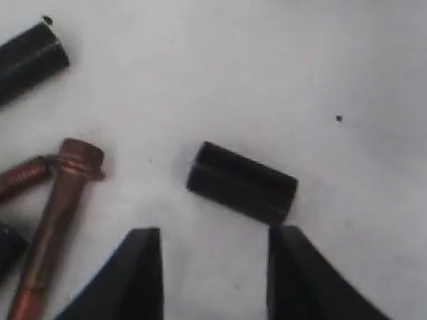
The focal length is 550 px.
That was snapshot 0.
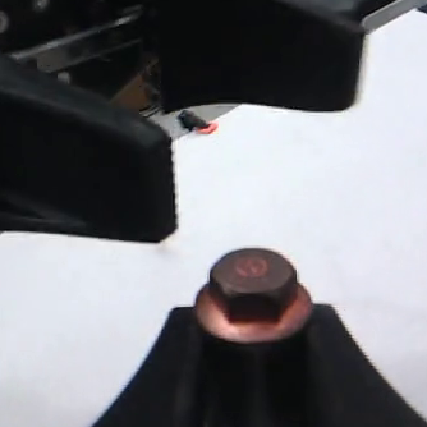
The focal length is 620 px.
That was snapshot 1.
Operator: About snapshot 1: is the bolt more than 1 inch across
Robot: no
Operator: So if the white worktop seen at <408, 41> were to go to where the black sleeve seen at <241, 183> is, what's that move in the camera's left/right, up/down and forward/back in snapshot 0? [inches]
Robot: 2.7 inches to the left; 2.0 inches down; 1.6 inches back
